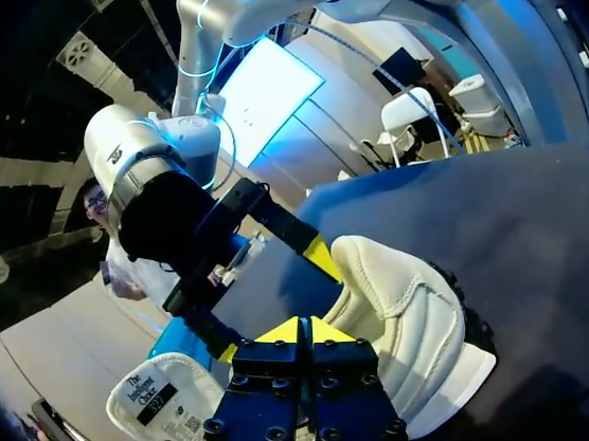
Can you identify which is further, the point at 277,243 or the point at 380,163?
the point at 380,163

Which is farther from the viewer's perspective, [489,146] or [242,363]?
[489,146]

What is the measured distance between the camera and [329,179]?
7.198 ft

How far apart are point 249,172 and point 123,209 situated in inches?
85.63

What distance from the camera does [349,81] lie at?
6.681ft

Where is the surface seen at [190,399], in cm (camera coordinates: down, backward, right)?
(10.8, -9.3, -6.7)

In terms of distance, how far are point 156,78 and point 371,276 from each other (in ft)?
17.168

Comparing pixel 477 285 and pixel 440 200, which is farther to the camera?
pixel 440 200

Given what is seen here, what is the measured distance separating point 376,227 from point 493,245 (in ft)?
0.669

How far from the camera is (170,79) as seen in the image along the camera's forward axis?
3.345 meters

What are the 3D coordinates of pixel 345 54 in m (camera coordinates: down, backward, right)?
(-1.888, -1.965, 0.543)

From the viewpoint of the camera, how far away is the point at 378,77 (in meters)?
2.023

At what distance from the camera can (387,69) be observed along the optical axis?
1.821 metres

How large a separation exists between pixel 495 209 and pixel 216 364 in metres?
0.588

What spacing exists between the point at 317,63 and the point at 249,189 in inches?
95.64

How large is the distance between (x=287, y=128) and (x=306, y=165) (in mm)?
414

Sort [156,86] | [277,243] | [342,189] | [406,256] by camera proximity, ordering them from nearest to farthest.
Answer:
[406,256] < [342,189] < [277,243] < [156,86]

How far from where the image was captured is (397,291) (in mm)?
80

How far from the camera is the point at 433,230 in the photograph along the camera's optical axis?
0.728 ft

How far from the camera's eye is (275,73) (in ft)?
4.870

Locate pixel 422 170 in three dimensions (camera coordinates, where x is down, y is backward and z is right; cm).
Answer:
(-8.8, -33.3, 21.7)

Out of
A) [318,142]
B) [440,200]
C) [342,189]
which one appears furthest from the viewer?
[318,142]

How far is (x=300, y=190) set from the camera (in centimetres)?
222.9
